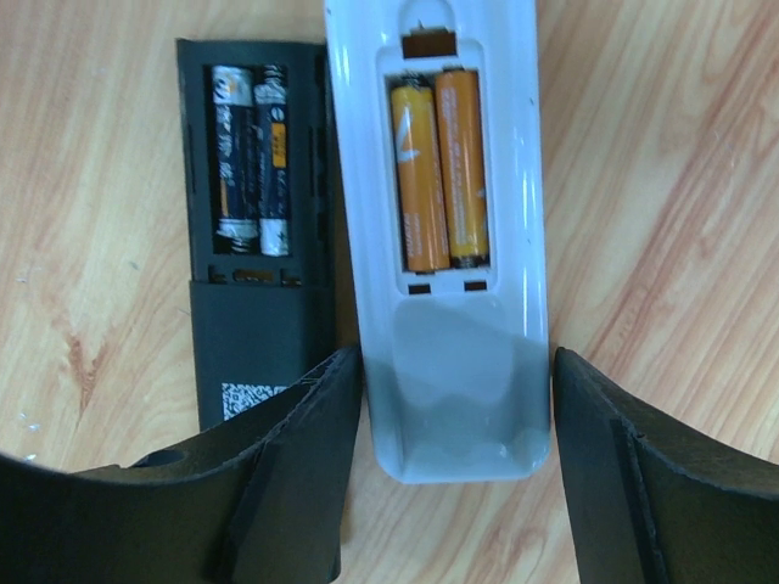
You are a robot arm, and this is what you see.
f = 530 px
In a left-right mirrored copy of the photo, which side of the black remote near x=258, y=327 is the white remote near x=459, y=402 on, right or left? Left.
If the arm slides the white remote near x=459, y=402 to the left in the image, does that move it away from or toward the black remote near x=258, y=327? Toward.
